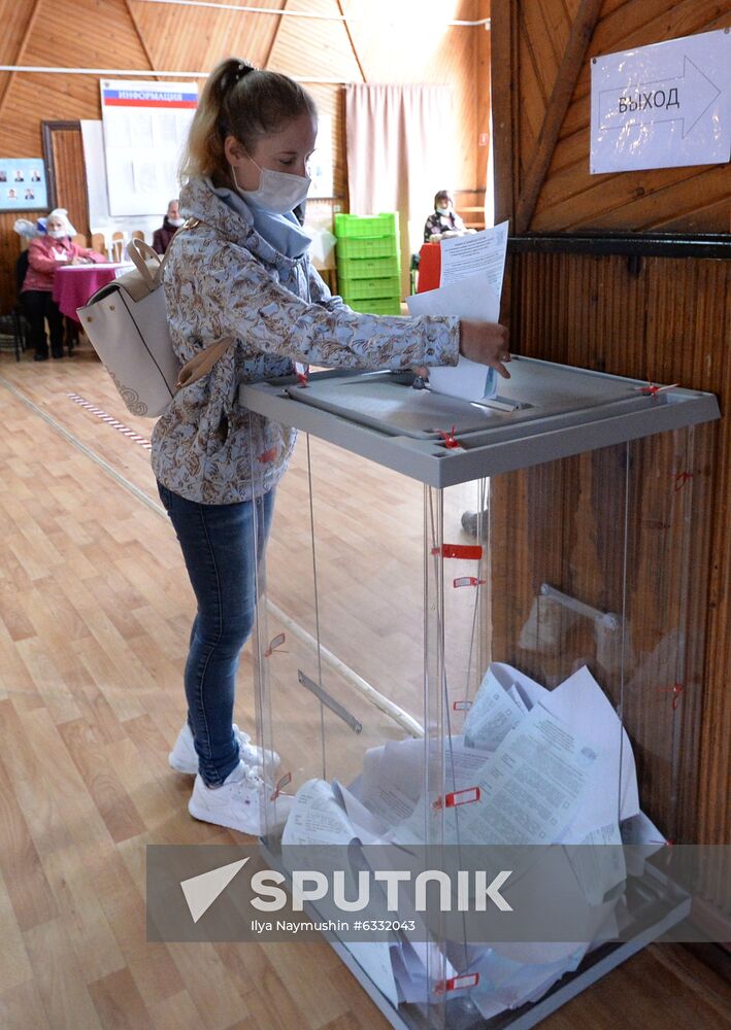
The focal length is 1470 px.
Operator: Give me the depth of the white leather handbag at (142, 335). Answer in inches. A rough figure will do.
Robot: 108 inches.
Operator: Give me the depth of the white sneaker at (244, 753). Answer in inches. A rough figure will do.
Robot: 128 inches.
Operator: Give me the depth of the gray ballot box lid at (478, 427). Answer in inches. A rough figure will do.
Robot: 91 inches.
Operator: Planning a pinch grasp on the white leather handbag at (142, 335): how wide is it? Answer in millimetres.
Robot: 256 millimetres.
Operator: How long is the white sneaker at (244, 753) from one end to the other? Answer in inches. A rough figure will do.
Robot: 10 inches.
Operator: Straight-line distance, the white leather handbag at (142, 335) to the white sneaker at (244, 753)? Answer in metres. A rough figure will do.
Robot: 1.01 metres.
